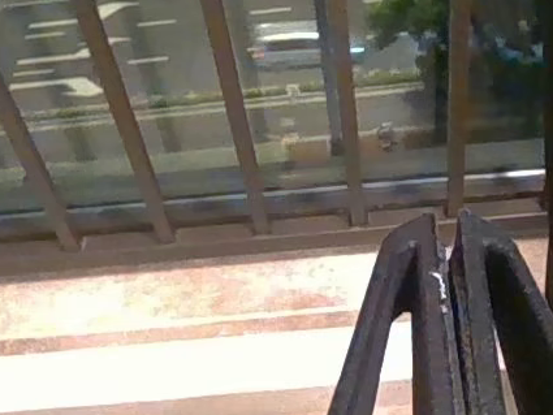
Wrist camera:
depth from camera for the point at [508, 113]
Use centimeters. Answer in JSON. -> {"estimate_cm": 103.8}
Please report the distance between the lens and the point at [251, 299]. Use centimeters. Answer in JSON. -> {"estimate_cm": 110.3}
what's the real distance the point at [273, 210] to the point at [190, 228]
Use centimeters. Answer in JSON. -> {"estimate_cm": 11.3}
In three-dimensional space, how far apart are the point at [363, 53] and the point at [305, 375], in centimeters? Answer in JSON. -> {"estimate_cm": 49.6}
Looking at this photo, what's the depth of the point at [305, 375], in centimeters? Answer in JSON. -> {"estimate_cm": 123.7}
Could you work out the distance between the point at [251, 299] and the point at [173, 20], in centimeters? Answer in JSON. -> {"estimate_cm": 36.3}
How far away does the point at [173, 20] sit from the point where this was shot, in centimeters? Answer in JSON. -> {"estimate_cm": 94.3}
